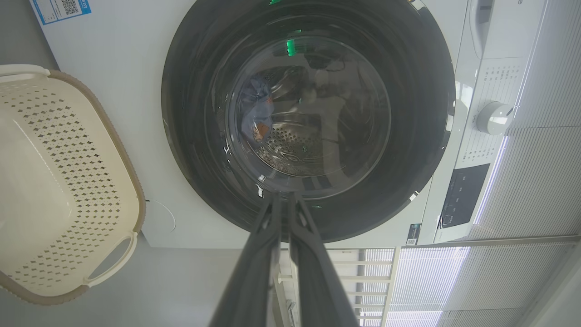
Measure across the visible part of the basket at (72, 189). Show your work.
Real span ≈ 29.7 cm
Opposite edges: (72, 77), (72, 299)
Apparent span = 299 - 77 = 222 px
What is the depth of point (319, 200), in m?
0.43
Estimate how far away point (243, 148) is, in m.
0.43
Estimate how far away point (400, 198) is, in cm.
38.6
